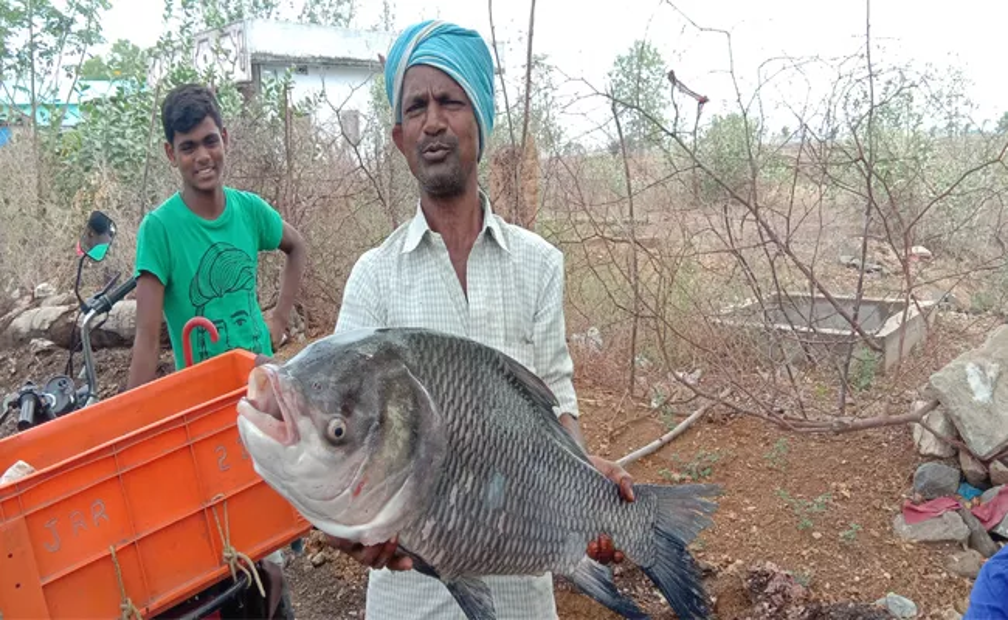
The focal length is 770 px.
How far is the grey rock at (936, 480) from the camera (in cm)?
420.3
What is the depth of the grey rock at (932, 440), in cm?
437.9
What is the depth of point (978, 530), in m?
3.908
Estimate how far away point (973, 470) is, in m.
4.203
